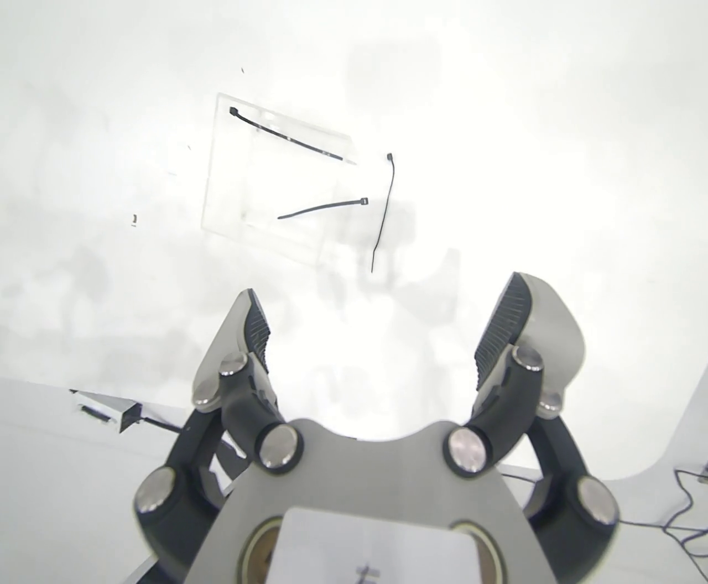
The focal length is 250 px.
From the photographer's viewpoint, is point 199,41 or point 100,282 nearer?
point 199,41

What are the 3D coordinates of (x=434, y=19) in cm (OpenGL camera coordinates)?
(4.1, 17.5, -16.9)

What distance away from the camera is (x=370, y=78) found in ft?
0.60

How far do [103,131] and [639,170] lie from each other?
0.43 metres

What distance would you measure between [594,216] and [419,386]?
205 millimetres

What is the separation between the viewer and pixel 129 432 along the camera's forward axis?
1240mm

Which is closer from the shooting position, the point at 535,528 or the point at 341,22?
the point at 535,528

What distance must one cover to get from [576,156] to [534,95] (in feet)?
0.18

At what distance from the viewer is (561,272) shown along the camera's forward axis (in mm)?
201

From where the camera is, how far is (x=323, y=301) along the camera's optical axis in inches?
9.13

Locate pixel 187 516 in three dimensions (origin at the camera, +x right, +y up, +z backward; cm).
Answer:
(-4.2, -5.5, -5.5)

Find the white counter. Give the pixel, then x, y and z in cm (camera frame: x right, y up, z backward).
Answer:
(553, 138), at (12.9, 9.8, -17.9)

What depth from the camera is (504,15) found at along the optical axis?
164mm

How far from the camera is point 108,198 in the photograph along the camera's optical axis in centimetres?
23.0

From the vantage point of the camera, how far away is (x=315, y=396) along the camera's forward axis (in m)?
0.26

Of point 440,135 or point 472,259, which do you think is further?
point 472,259

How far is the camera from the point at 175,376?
27.2 cm

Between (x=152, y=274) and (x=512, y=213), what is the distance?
33.7 centimetres
